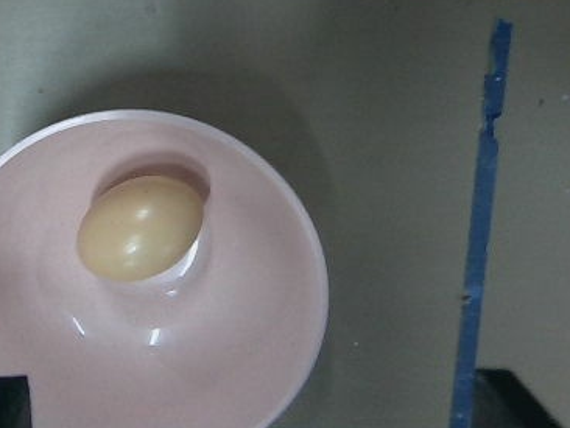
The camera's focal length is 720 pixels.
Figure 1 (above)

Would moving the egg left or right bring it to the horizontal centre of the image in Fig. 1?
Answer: right
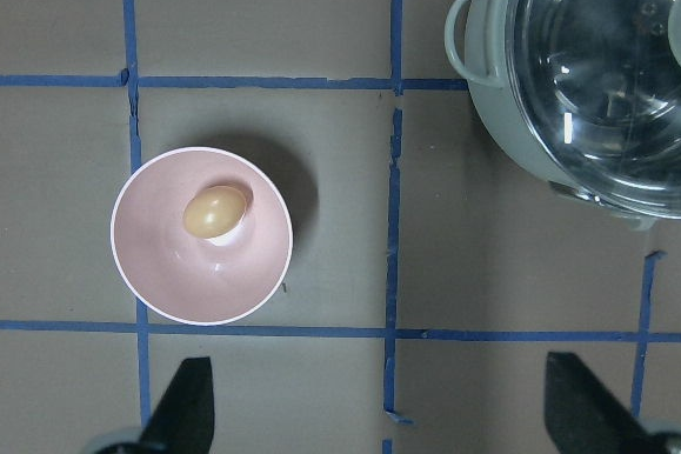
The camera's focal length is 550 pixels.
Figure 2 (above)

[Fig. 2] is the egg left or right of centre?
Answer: left
